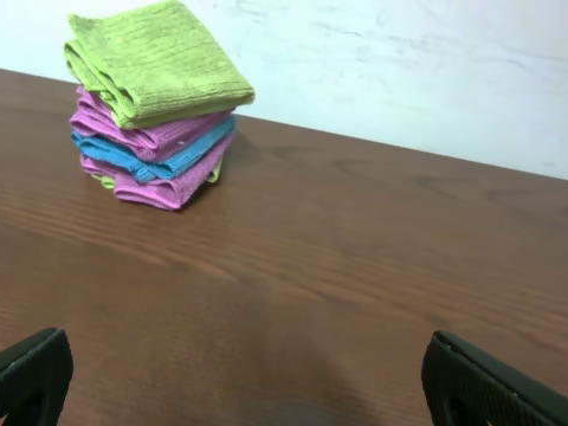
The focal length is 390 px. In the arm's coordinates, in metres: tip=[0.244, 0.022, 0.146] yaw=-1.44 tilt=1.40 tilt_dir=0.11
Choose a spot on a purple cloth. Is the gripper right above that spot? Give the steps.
Purple cloth: at (155, 142)
Spot straight below the gripper: below the image
Error right in the image ~ -0.071 m
Error up in the image ~ 0.252 m
Image right, in the arm's axes = (cos(yaw), sin(yaw)) = (cos(-1.44), sin(-1.44)) = (0.130, -0.991)
Image up, in the arm's axes = (-sin(yaw), cos(yaw)) = (0.991, 0.130)
Move = error right * image right + error up * image up = -0.071 * (0.130, -0.991) + 0.252 * (0.991, 0.130) = (0.241, 0.103) m
Target = tip + move = (0.244, 0.022) + (0.241, 0.103) = (0.485, 0.125) m
Length of the move = sqrt(0.241**2 + 0.103**2) = 0.262 m
Lined up (within 0.02 m)? 0.262 >= 0.02, so no
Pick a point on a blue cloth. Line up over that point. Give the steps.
Blue cloth: at (97, 148)
Spot straight below the gripper: below the image
Error right in the image ~ -0.131 m
Error up in the image ~ 0.278 m
Image right, in the arm's axes = (cos(yaw), sin(yaw)) = (cos(-1.44), sin(-1.44)) = (0.130, -0.991)
Image up, in the arm's axes = (-sin(yaw), cos(yaw)) = (0.991, 0.130)
Move = error right * image right + error up * image up = -0.131 * (0.130, -0.991) + 0.278 * (0.991, 0.130) = (0.258, 0.166) m
Target = tip + move = (0.244, 0.022) + (0.258, 0.166) = (0.502, 0.188) m
Length of the move = sqrt(0.258**2 + 0.166**2) = 0.307 m
Lined up before the move (within 0.02 m)? 0.307 >= 0.02, so no
